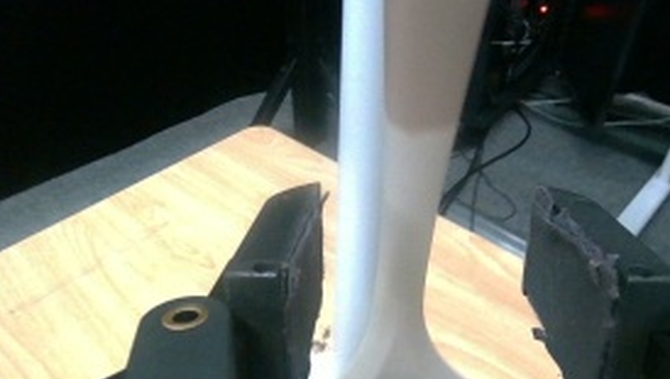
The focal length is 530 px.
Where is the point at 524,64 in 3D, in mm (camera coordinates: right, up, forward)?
(708, 465, 1945)

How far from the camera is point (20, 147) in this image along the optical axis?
138.5cm

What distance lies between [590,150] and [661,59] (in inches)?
17.39

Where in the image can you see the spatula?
(412, 279)

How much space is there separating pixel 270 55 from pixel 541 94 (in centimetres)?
104.3

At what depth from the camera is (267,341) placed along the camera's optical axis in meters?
0.072

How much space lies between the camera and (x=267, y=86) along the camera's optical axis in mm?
1846

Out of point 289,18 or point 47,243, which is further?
point 289,18

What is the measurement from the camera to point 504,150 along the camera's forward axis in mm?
1737

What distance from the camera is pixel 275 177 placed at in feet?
1.959

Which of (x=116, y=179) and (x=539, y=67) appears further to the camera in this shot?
(x=539, y=67)

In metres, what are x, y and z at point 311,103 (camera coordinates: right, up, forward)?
(-0.068, 0.265, 1.673)

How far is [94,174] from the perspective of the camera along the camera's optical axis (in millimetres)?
1596

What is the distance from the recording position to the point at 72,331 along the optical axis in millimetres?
435

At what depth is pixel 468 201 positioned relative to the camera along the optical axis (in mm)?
1529

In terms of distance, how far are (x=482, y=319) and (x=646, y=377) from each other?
1.253 ft

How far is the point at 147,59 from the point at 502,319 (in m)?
1.345

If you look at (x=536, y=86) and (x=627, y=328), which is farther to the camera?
(x=536, y=86)
